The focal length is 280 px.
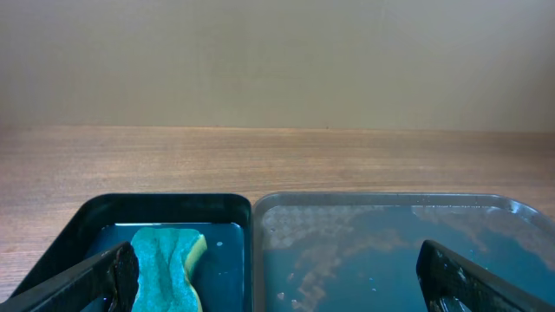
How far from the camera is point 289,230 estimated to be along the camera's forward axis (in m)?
0.348

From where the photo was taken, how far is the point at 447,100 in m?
0.646

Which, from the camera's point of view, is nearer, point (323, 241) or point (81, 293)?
point (81, 293)

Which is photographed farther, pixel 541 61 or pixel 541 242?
pixel 541 61

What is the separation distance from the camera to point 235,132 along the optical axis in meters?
0.595

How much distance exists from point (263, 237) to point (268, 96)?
337mm

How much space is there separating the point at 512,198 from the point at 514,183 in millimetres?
62

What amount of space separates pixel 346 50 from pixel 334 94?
9.0cm

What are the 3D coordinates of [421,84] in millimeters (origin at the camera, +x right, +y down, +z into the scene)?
(317, -160, 618)

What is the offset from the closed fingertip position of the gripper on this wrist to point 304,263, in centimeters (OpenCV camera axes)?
(3.0, 8.3, 21.1)

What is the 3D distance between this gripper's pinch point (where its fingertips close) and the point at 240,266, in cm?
22.1

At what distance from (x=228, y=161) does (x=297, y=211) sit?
171mm

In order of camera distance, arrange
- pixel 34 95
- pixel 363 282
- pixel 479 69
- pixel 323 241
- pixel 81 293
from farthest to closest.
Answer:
pixel 479 69 > pixel 34 95 > pixel 323 241 > pixel 363 282 > pixel 81 293

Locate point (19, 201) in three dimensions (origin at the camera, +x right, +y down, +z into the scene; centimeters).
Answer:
(-34.0, 5.9, 36.7)

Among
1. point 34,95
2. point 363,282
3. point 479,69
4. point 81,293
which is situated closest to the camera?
point 81,293

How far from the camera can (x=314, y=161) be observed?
511 mm

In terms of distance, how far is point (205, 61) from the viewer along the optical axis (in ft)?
1.759

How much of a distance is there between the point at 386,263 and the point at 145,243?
25.7 centimetres

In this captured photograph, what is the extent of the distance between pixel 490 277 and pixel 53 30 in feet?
2.127

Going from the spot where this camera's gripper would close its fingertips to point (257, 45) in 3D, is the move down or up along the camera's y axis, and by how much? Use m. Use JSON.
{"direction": "up", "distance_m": 0.245}

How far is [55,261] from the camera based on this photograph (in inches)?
10.07

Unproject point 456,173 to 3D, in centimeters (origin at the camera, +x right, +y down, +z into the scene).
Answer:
(32.5, 3.1, 51.0)

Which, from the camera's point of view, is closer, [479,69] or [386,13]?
[386,13]

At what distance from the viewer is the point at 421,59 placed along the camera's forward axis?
589 mm

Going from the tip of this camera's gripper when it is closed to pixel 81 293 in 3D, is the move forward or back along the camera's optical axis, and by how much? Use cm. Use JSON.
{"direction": "back", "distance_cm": 2.5}

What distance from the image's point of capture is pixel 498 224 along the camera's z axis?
0.385m

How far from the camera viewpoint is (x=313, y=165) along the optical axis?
499 mm
